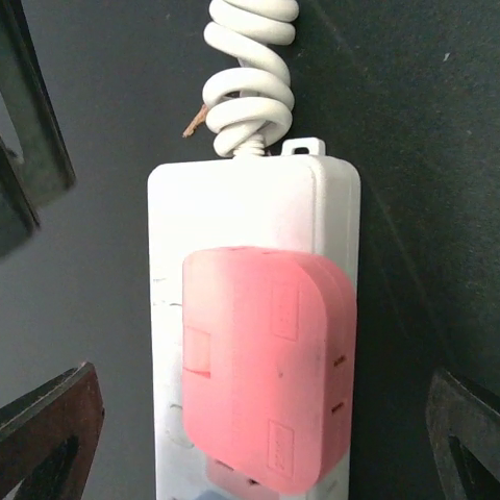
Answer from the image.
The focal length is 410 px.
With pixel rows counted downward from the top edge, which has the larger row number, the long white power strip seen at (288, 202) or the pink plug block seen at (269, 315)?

the pink plug block

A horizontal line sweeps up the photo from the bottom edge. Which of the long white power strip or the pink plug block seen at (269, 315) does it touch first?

the pink plug block

